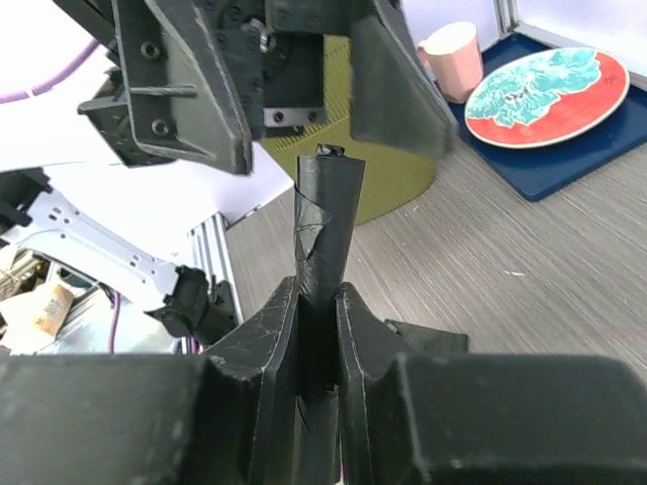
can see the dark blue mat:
yes
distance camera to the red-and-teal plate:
62 cm
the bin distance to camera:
58 cm
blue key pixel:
not in this picture
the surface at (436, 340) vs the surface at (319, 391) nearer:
the surface at (319, 391)
